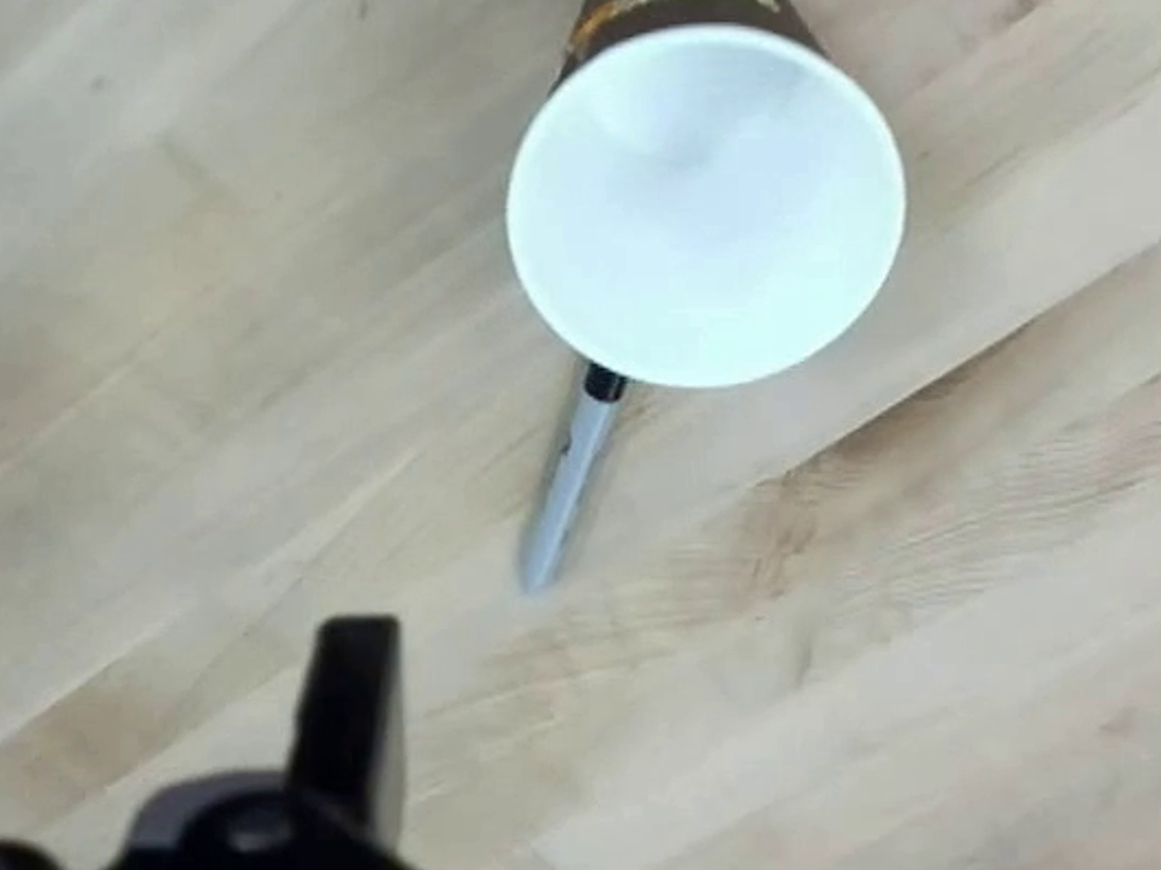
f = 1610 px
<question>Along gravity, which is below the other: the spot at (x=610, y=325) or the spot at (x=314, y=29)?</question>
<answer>The spot at (x=314, y=29).</answer>
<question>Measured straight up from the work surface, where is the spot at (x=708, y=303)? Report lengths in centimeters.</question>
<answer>8.0 cm.</answer>
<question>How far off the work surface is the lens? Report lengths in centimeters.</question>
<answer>43.4 cm.</answer>
